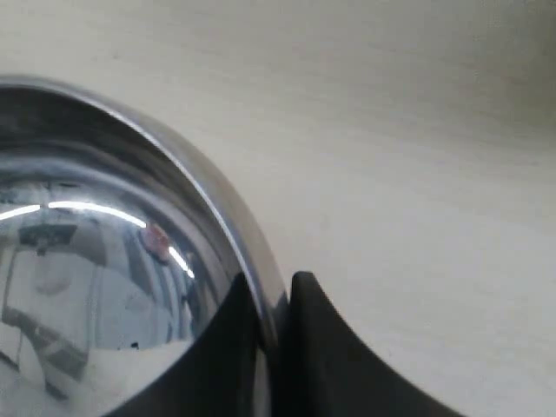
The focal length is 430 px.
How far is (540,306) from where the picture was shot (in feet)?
0.422

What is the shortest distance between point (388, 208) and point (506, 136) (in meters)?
0.041

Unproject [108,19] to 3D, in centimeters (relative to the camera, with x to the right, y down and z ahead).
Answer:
(-6.3, -6.4, 16.2)

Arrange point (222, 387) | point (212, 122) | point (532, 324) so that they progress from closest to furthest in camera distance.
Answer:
point (222, 387) → point (532, 324) → point (212, 122)

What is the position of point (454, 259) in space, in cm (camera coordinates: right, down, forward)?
(5.5, 2.1, 13.4)

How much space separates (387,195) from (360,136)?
0.021 metres

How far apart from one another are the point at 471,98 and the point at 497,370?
8.3 cm

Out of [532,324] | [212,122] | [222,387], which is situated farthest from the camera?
[212,122]

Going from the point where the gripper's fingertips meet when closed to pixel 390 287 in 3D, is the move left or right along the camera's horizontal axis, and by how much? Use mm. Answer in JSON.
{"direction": "right", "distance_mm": 37}

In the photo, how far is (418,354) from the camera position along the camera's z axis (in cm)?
13.6

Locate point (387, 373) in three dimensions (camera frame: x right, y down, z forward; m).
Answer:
(0.018, 0.030, 0.072)

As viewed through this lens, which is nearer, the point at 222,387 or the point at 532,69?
the point at 222,387

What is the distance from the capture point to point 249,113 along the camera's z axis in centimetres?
15.0

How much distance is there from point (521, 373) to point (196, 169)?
4.80 inches

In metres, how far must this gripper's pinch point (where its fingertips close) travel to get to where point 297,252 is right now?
0.028

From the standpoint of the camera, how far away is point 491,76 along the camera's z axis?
13.3cm

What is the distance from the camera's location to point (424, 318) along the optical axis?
136 millimetres

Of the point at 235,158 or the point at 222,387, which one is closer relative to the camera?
the point at 222,387

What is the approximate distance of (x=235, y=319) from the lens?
91 millimetres

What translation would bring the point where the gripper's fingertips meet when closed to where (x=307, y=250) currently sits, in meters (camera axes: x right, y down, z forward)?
(0.011, -0.012, 0.024)

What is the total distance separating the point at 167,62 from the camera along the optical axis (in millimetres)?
157

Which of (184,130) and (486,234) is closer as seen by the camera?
(486,234)

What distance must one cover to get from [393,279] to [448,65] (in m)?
0.070

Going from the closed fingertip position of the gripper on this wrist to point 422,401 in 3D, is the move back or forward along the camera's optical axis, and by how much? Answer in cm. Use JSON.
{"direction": "back", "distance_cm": 5.7}

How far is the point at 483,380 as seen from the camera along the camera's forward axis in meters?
0.132

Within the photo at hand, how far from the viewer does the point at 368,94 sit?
5.55 inches
